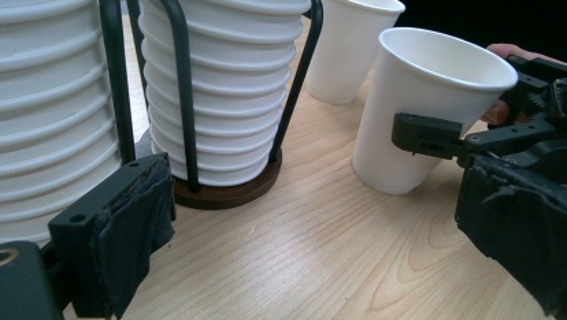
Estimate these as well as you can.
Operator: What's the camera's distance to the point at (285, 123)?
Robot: Around 207 mm
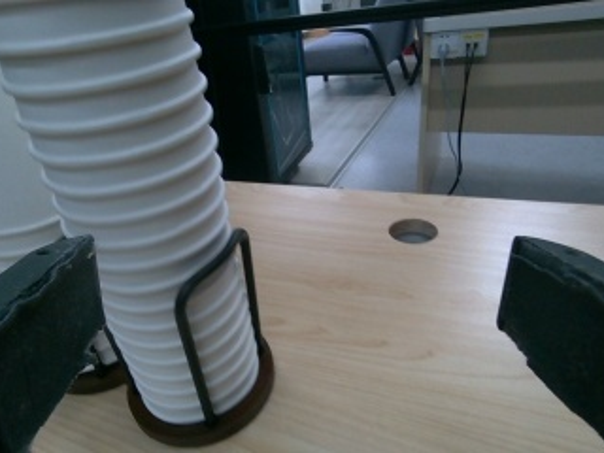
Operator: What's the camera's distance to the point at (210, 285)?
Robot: Around 218 mm
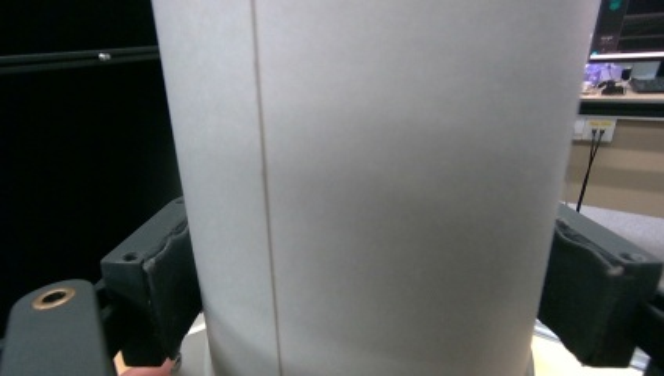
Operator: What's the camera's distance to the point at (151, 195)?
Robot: Around 1105 mm
